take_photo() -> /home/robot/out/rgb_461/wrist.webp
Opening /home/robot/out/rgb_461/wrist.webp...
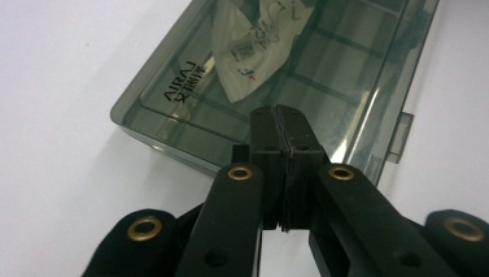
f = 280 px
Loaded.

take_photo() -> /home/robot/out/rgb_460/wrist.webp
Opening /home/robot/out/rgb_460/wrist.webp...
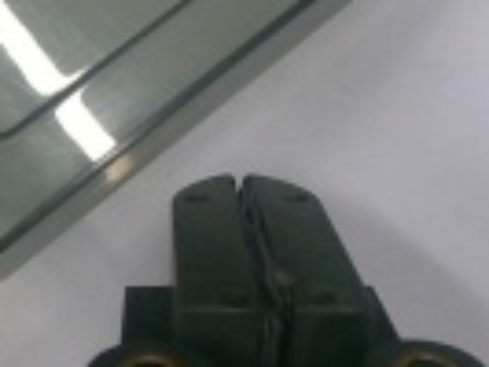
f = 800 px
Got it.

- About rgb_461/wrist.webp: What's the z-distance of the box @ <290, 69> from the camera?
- 21.3 centimeters
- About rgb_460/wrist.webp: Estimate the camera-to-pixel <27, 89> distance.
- 11.8 centimeters
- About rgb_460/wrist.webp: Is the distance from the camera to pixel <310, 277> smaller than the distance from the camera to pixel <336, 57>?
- yep
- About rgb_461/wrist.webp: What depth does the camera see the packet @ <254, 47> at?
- 20.3 centimeters
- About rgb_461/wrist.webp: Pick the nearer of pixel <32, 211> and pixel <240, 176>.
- pixel <240, 176>
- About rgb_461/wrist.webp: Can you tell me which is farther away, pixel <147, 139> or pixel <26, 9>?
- pixel <26, 9>
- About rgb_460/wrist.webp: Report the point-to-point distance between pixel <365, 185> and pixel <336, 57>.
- 2.0 centimeters
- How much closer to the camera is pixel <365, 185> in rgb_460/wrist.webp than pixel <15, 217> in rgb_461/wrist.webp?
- 5.9 centimeters
